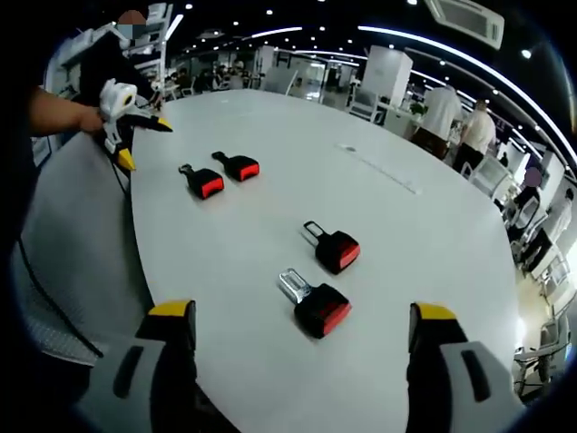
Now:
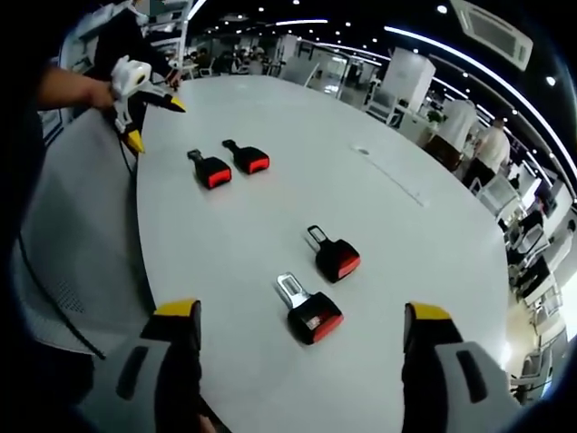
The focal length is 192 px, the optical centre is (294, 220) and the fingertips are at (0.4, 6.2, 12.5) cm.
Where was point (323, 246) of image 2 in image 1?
[321, 240]
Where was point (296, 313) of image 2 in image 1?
[302, 308]
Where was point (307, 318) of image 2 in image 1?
[314, 311]
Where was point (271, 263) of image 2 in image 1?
[271, 262]
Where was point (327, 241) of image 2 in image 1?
[325, 234]
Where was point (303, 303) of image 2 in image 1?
[308, 297]
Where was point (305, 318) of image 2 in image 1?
[312, 311]
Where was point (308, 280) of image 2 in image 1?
[310, 274]
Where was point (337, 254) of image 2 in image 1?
[336, 245]
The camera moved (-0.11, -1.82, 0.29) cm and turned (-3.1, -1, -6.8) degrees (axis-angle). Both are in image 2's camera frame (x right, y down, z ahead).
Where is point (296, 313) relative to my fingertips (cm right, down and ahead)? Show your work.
In image 1: (302, 308)
Lens distortion: too large to triangulate
Estimated depth ~ 18.0 cm
Right of the camera ~ 0.2 cm
Down from the camera ~ 9.5 cm
From the fingertips = (right, down, depth) - fingertips = (0.2, 9.5, 18.0) - (0.4, 6.2, 12.5) = (-0.2, 3.3, 5.5) cm
If I closed now, would that point be between the fingertips? no
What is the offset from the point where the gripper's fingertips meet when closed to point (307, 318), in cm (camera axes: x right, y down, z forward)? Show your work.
In image 1: (314, 311)
Lens distortion: too large to triangulate
Estimated depth ~ 17.6 cm
Right of the camera ~ 1.3 cm
Down from the camera ~ 9.9 cm
From the fingertips = (right, down, depth) - fingertips = (1.3, 9.9, 17.6) - (0.4, 6.2, 12.5) = (0.9, 3.7, 5.1) cm
If I closed now, would that point be between the fingertips? no
